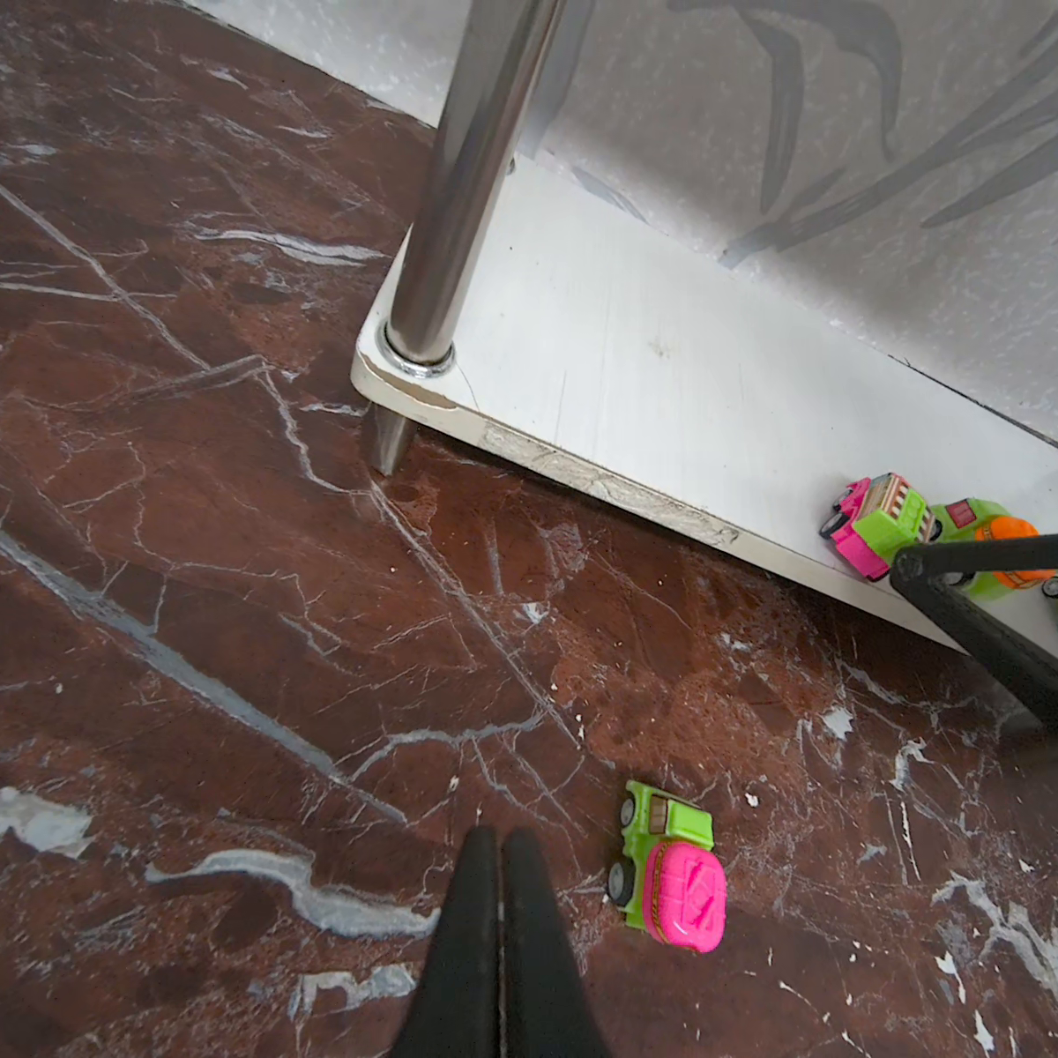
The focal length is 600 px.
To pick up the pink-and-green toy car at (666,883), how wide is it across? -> Approximately 3.8 cm.
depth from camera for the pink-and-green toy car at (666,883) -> Approximately 19.9 cm.
